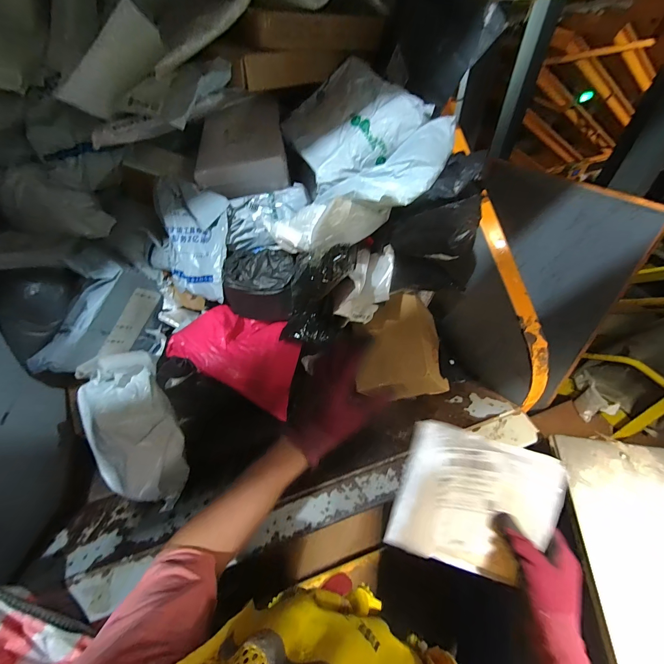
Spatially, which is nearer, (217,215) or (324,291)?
(324,291)

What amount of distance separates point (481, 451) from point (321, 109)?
670 mm

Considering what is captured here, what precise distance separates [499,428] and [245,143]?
30.63 inches

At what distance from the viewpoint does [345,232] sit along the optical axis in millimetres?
476

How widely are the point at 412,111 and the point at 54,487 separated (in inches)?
43.17

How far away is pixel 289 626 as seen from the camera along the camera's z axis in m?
0.273

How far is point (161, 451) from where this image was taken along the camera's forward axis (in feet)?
1.889

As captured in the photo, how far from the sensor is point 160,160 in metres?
0.692

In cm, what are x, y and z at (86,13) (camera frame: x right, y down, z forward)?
(-43.4, -56.2, 54.5)

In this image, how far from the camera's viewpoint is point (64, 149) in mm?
612

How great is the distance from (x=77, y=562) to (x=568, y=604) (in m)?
0.727

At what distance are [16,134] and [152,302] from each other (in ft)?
1.319

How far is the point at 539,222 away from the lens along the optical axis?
49.51 inches

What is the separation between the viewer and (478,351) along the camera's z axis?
0.736m

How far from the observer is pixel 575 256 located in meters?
1.169

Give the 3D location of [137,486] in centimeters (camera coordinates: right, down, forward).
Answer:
(-36.3, 28.8, 56.2)

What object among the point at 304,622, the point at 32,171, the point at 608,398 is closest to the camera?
the point at 304,622

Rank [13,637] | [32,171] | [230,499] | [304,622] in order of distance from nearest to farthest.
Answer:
[304,622]
[230,499]
[13,637]
[32,171]

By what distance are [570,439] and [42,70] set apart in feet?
3.880

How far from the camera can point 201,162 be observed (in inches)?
24.94

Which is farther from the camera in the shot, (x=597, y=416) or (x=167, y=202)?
(x=597, y=416)

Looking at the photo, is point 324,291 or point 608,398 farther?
point 608,398

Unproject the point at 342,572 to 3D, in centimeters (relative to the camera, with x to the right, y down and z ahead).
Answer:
(3.8, 88.5, 112.0)
